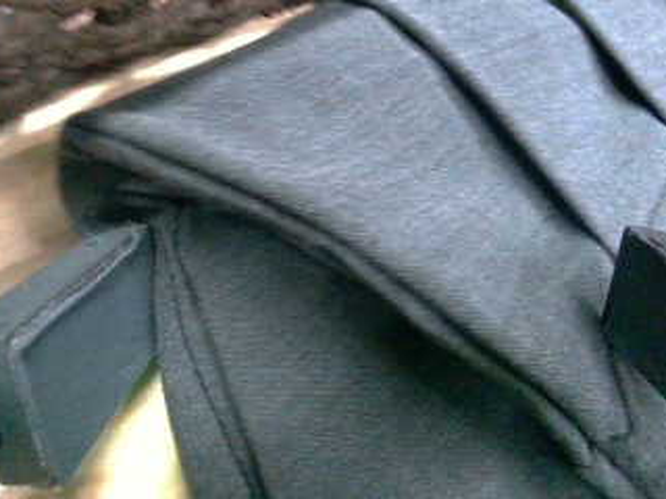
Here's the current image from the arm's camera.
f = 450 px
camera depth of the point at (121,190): 8.8 centimetres.
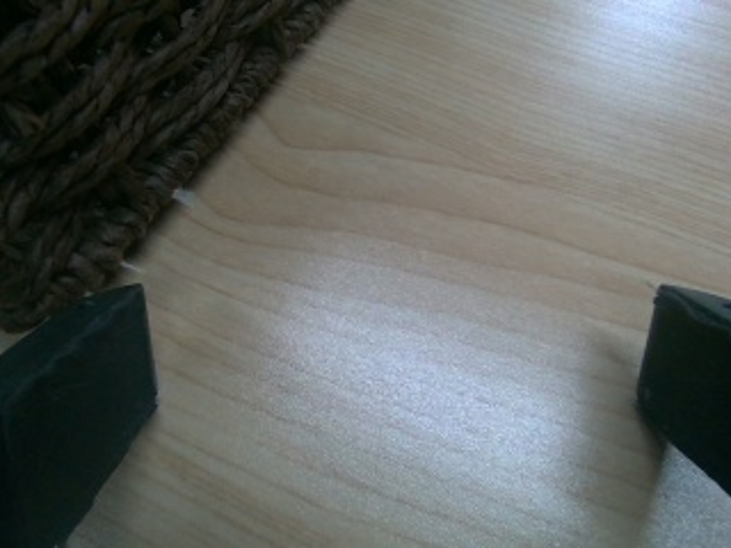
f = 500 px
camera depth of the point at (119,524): 8.7 centimetres.
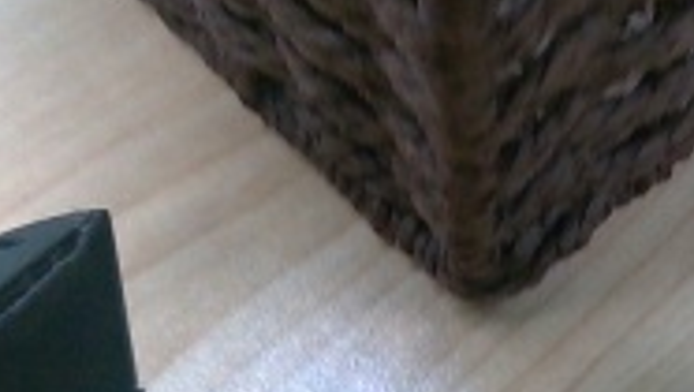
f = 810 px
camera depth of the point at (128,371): 9.5 centimetres.
